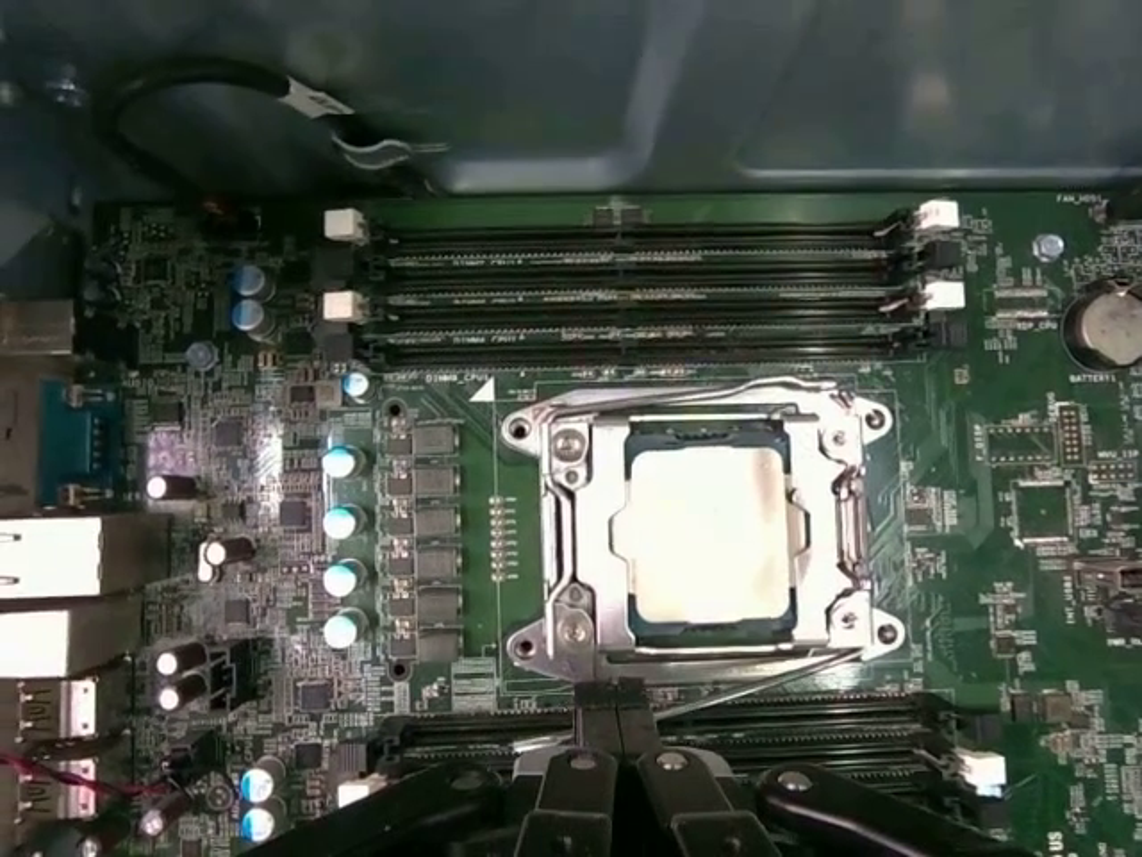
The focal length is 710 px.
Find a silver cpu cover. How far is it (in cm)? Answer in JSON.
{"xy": [703, 513], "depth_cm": 17.6}
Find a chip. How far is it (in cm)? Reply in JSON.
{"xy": [307, 754], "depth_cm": 17.6}
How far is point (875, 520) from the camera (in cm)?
18.6
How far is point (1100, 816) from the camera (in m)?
0.183
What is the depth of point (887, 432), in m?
0.188
